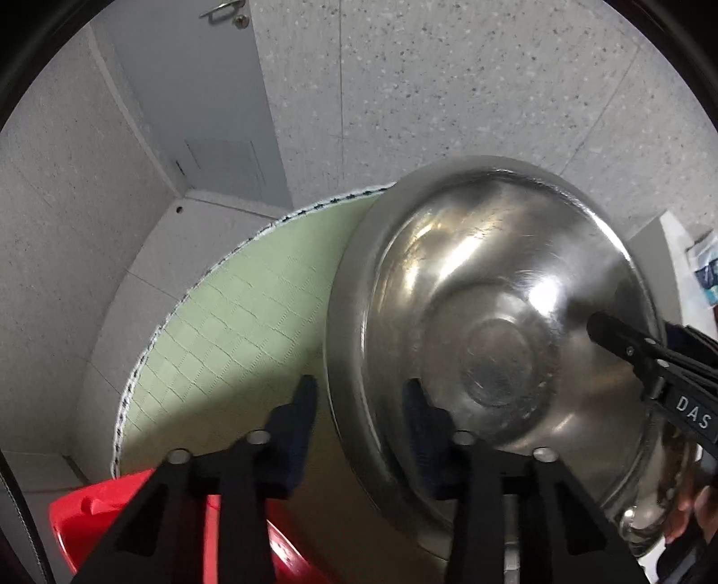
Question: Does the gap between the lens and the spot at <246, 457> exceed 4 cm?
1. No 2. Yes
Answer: 2.

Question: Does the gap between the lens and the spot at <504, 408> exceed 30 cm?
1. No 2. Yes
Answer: 1.

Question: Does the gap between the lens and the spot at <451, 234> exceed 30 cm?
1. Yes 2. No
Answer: 2.

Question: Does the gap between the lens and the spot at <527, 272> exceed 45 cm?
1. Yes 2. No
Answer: 2.

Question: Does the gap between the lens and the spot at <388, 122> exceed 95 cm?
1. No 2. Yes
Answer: 1.

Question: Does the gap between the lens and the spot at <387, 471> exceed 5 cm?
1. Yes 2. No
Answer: 1.

